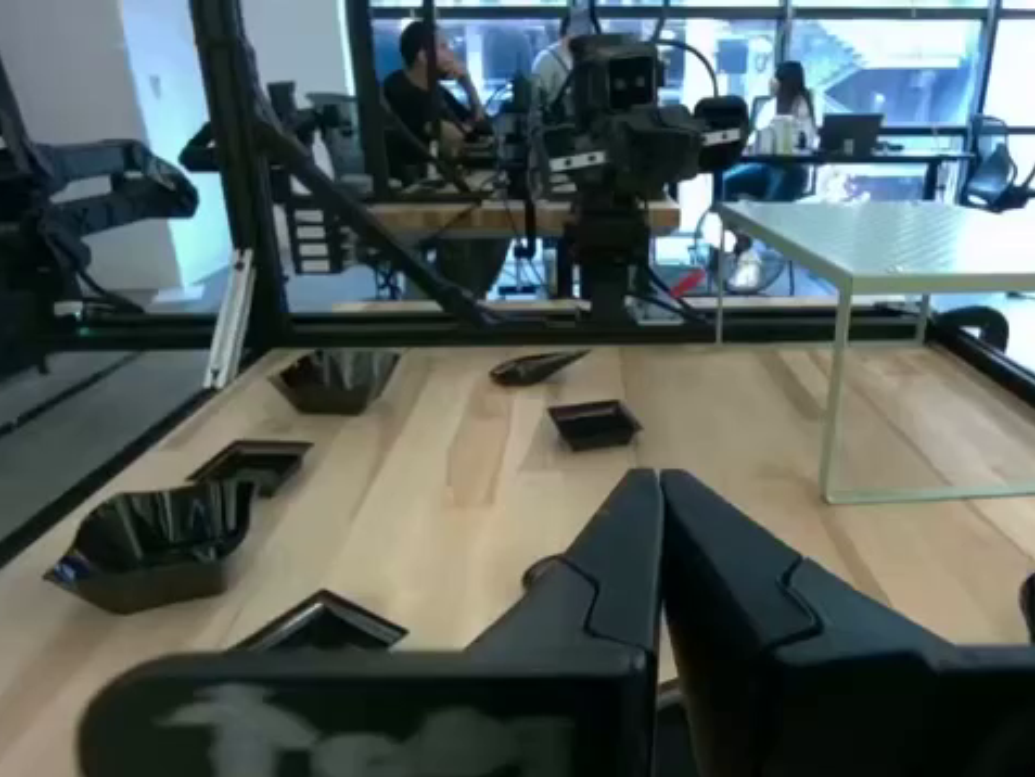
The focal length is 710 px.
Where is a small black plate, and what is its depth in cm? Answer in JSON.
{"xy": [259, 463], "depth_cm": 49.4}
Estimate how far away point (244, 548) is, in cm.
41.2
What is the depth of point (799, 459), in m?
0.520
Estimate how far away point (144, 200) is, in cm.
85.3
